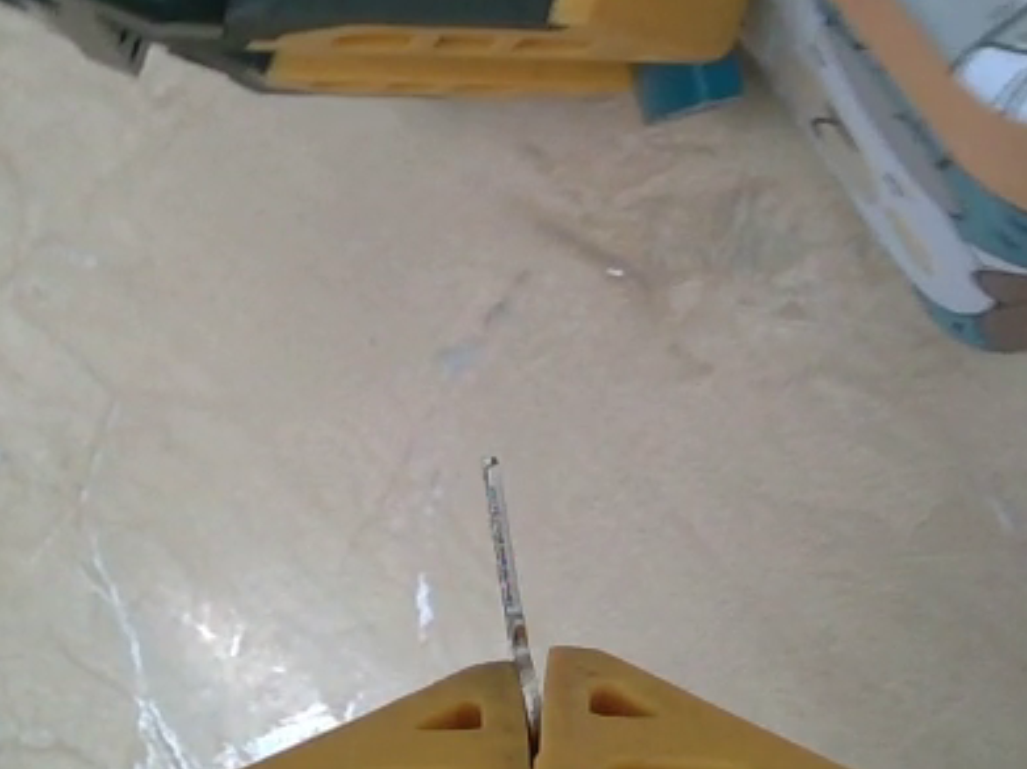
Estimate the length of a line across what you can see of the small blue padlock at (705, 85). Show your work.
Actual span ≈ 1.6 cm
Edge pixels: (636, 96), (743, 80)
Span in pixels = sqrt((743 - 636)^2 + (96 - 80)^2) = 108 px
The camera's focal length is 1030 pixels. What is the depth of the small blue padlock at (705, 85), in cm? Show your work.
Depth = focal length * actual span / span in pixels = 1030 * 1.6 / 108 = 15.3 cm
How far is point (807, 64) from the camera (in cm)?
15.0
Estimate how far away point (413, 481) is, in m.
0.190
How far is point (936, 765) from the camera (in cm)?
15.2
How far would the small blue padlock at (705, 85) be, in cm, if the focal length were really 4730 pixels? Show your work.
Depth = focal length * actual span / span in pixels = 4730 * 1.6 / 108 = 70.1 cm
